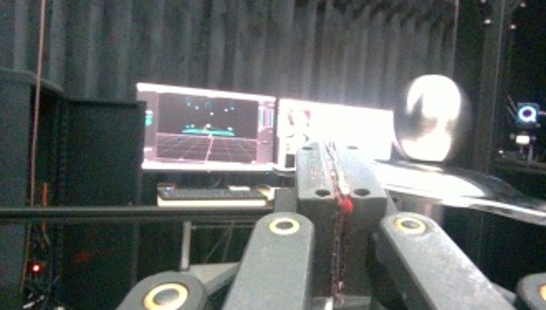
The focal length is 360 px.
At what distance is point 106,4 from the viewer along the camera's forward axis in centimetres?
182.6

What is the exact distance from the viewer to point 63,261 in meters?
1.827

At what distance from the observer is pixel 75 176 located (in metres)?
1.723

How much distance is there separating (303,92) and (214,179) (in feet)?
2.804

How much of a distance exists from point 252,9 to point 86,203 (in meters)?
1.328

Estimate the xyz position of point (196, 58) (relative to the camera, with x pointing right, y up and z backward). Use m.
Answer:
(-0.414, 0.519, -1.972)

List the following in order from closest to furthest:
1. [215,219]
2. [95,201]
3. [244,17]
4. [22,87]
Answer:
[215,219] → [22,87] → [95,201] → [244,17]

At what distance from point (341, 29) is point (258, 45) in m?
0.558

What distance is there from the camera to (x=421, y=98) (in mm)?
140

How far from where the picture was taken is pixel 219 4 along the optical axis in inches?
77.93

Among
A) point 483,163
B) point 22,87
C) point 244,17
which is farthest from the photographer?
point 244,17

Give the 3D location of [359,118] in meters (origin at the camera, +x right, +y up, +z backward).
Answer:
(0.419, 0.176, -1.714)

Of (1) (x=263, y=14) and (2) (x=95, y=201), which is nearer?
(2) (x=95, y=201)

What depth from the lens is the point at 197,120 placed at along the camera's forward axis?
1.574m

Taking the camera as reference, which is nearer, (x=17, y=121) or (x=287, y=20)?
(x=17, y=121)

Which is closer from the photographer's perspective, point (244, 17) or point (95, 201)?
point (95, 201)

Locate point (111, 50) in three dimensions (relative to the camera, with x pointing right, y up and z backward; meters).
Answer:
(-0.808, 0.524, -1.848)

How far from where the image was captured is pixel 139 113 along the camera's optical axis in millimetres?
1490

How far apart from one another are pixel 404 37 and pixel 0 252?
2.396m

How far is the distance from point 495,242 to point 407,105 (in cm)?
156.0

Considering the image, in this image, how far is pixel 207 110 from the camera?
1.585m

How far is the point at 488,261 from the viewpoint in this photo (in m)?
1.419

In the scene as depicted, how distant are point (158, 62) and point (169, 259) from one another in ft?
3.494
